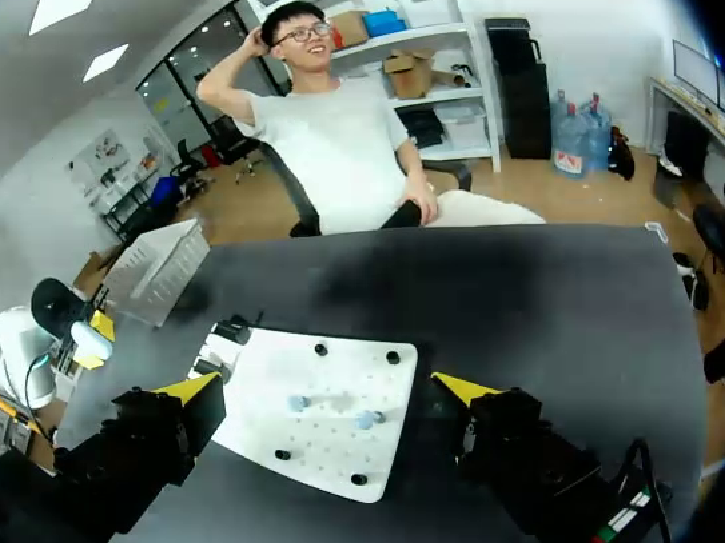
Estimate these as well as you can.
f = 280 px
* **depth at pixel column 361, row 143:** 643 mm
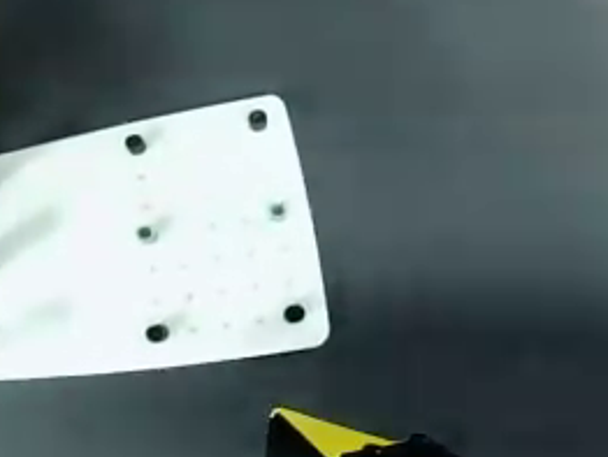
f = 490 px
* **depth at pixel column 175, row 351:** 274 mm
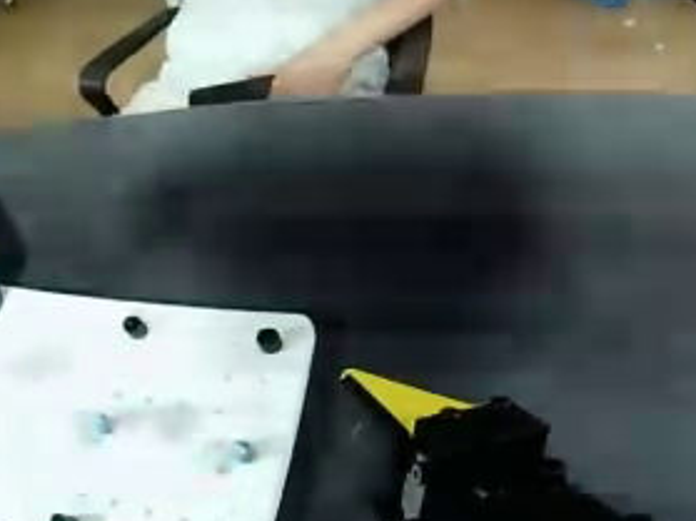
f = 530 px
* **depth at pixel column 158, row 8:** 1999 mm
